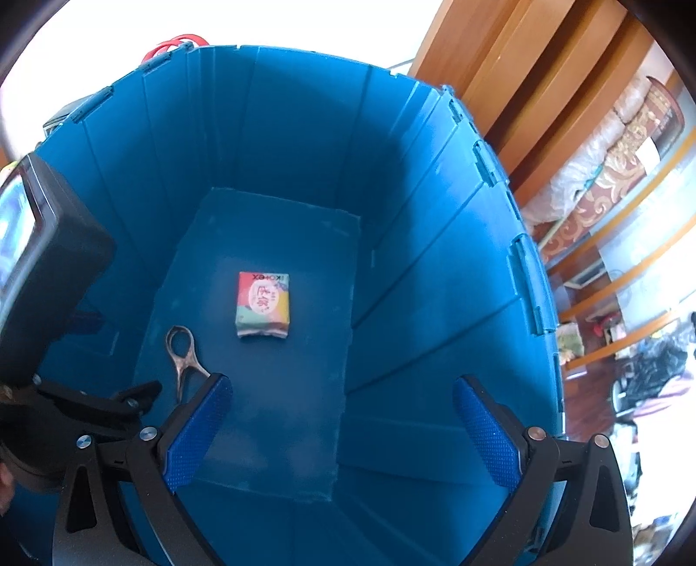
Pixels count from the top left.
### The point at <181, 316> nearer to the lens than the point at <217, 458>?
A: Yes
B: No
B

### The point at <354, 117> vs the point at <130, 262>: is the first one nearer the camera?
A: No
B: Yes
A

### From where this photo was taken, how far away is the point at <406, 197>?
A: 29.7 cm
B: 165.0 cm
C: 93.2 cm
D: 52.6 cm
A

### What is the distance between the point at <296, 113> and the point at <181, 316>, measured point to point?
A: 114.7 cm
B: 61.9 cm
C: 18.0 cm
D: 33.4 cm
D

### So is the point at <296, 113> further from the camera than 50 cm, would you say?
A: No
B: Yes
A

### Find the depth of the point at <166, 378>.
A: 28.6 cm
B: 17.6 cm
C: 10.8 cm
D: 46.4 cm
A

